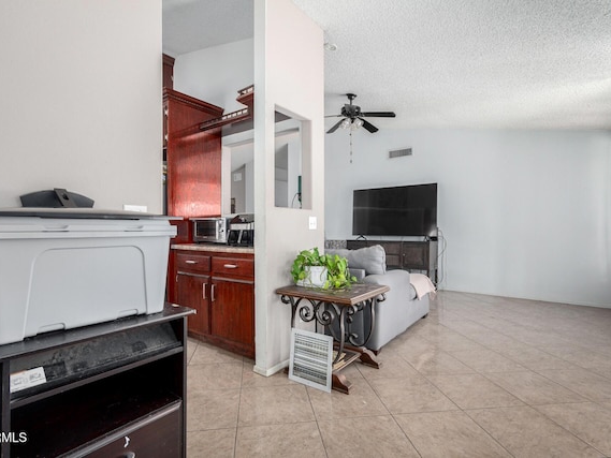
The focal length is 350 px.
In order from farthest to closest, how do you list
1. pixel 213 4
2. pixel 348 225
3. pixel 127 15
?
pixel 348 225, pixel 213 4, pixel 127 15

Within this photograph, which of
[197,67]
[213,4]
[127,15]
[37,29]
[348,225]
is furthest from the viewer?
[348,225]

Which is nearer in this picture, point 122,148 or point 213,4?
point 122,148

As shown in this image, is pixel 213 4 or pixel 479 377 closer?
pixel 479 377

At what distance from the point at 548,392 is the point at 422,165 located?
4.45 metres

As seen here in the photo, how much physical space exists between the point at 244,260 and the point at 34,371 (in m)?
1.84

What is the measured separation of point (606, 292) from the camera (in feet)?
15.7

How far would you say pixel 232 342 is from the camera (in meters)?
2.85

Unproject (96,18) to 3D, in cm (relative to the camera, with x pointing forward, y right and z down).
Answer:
(139, -85, -85)

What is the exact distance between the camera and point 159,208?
160 centimetres

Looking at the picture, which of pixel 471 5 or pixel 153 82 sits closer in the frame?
pixel 153 82

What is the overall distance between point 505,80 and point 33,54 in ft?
12.9

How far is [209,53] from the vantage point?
4.30m

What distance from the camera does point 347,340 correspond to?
2.92 m

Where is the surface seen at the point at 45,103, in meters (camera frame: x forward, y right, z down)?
(1.24, -0.95, -0.46)

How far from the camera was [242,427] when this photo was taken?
184 cm

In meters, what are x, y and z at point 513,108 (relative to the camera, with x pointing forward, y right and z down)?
(4.39, 2.56, -1.48)

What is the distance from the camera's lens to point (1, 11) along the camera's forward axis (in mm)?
1135

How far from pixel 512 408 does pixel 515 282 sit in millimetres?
3857

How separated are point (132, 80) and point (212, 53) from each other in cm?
320

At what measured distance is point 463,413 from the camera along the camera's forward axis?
2.02 metres

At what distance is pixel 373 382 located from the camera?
241cm

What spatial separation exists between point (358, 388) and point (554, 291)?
168 inches
